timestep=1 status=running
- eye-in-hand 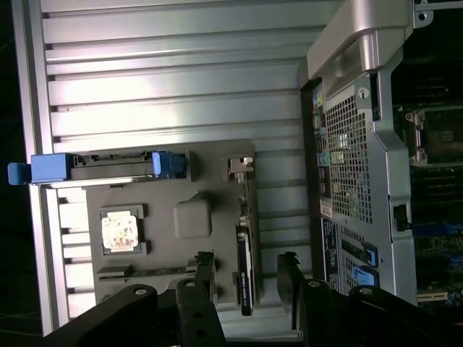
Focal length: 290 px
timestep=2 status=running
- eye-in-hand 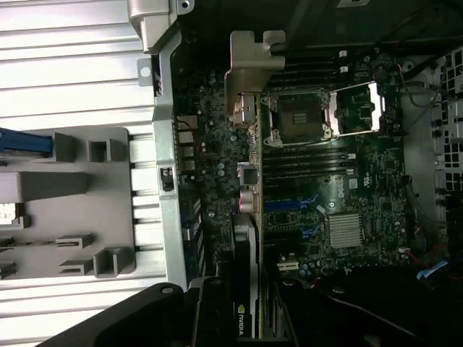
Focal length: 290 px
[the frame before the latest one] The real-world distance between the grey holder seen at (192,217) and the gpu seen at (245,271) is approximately 10 centimeters.
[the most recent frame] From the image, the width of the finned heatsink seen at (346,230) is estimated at 4 centimeters.
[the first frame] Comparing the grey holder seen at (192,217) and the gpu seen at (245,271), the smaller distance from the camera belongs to the grey holder.
